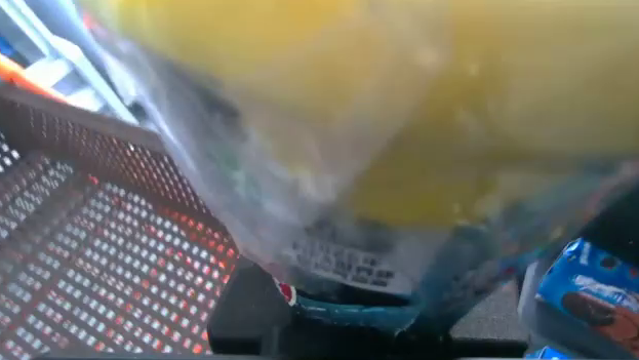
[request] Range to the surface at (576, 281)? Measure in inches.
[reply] 16.4 in.
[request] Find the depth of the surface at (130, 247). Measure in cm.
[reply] 30.9 cm.
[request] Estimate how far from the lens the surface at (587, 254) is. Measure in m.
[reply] 0.433 m.
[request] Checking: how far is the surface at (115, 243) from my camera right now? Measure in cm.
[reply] 31.4 cm.
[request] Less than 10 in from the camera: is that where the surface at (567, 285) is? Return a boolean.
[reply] False
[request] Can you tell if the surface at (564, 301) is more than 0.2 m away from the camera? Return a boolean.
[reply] True
